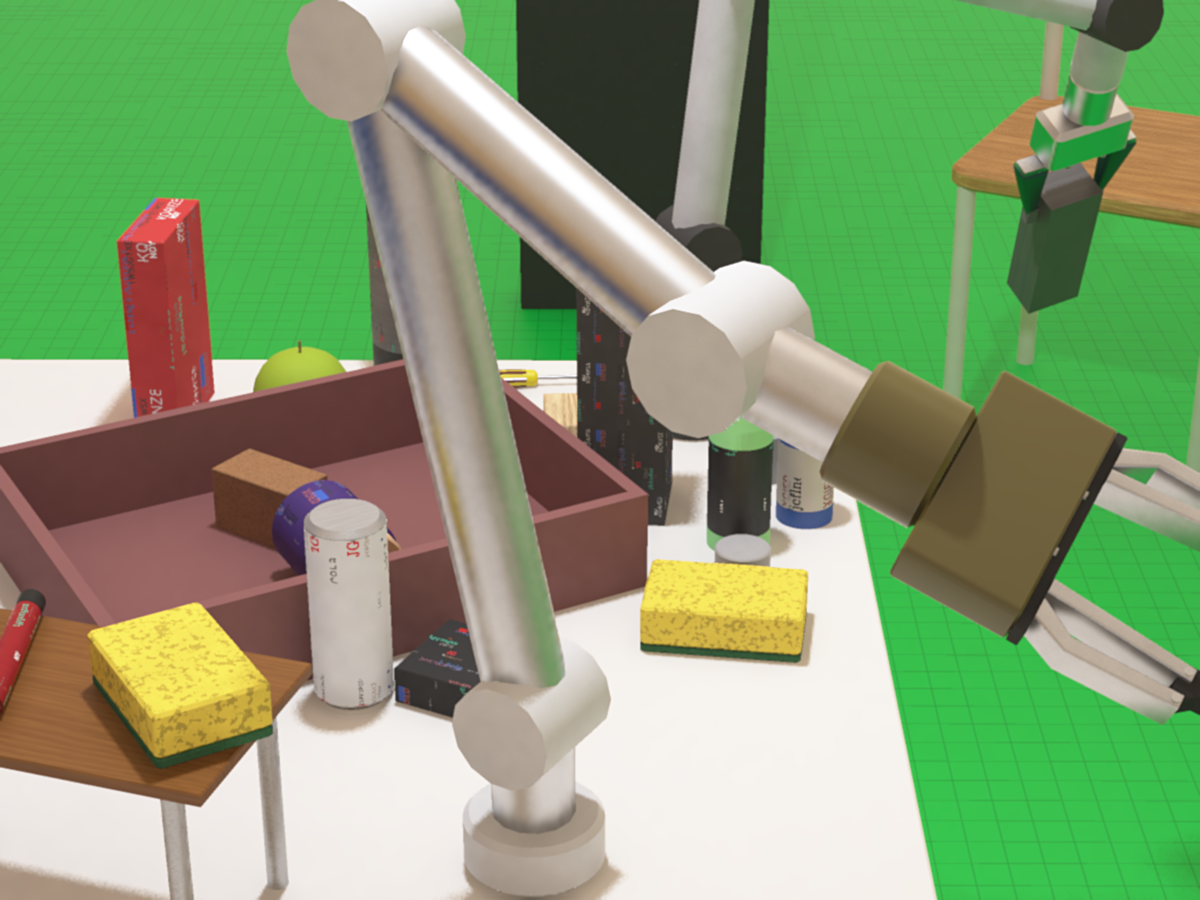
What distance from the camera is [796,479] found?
1749mm

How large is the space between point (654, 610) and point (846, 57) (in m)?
4.07

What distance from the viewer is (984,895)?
259.2 cm

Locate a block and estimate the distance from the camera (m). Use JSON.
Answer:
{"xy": [1055, 240], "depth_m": 2.000}

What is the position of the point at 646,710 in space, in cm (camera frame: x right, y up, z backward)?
(3.1, -17.2, -153.8)

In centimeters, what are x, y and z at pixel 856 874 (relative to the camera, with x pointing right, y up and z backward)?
(15.2, -25.1, -137.7)

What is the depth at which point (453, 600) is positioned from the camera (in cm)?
160.6

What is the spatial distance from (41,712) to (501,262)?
3.09m

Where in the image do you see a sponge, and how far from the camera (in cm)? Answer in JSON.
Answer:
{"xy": [180, 685], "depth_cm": 122.5}

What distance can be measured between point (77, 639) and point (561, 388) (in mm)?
734

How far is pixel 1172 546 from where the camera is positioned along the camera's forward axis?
3322 millimetres

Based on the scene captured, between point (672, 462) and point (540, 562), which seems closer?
point (540, 562)

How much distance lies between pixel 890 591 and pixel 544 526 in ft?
5.42

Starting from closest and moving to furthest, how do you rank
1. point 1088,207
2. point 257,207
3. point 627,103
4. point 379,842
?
point 379,842
point 1088,207
point 627,103
point 257,207

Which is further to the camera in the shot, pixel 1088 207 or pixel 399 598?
pixel 1088 207

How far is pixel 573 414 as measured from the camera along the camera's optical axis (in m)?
1.90

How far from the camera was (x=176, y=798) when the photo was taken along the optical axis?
1.20 meters

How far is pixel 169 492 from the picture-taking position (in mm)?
1797

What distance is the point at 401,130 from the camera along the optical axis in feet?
3.97
